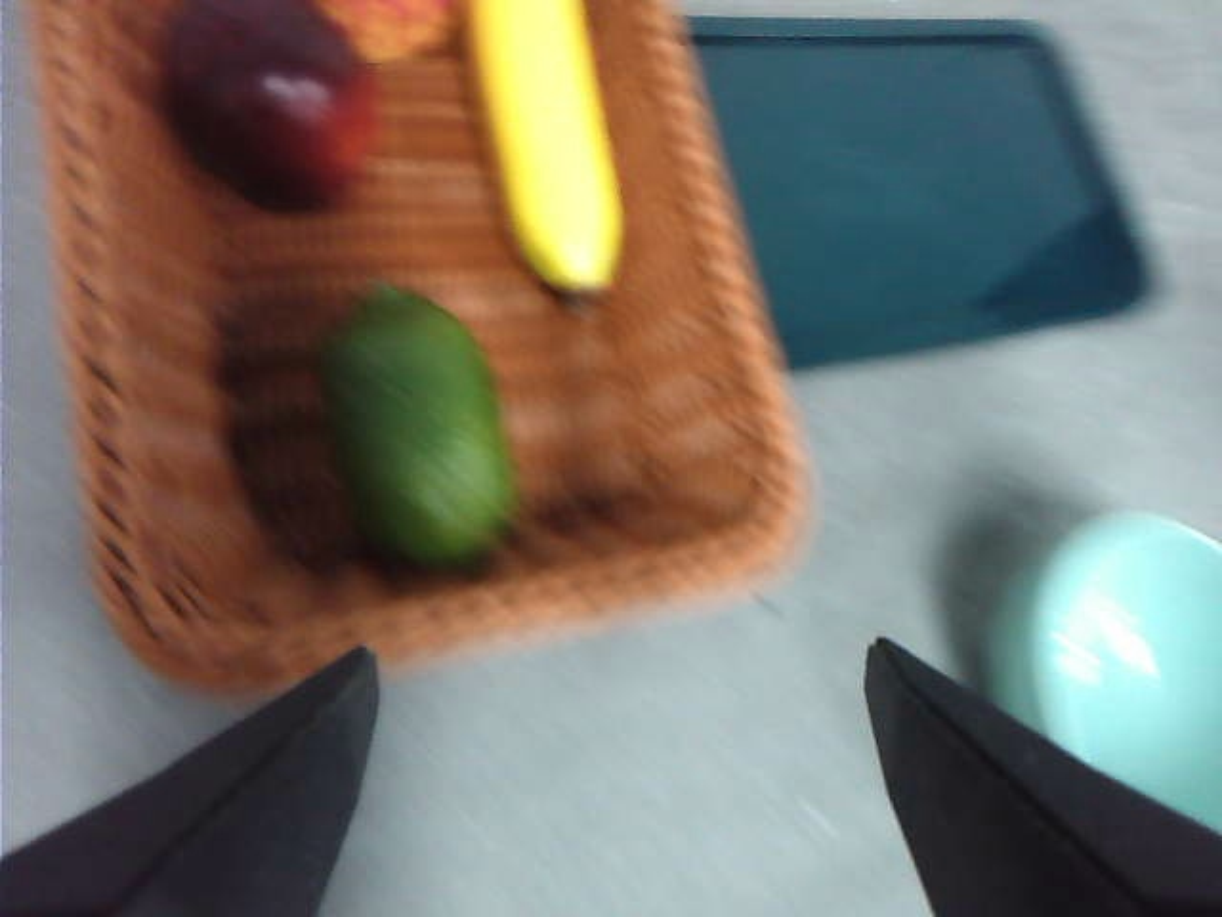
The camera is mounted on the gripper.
Q1. Length of the avocado located at (417, 426)?
A) 330 millimeters
B) 86 millimeters
C) 647 millimeters
D) 168 millimeters
A1. B

Q2. Depth check: which is nearer the camera, the wicker basket located at (745, 480) or the avocado located at (417, 426)?
A) the avocado
B) the wicker basket
A2. A

Q3. Could you tell me whether the avocado located at (417, 426) would fit into a gap 24 millimeters wide?
A) No
B) Yes
A3. A

Q4. How distant is the wicker basket located at (745, 480) from the dark flat tray located at (898, 182)?
A) 351 millimeters
B) 199 millimeters
A4. B

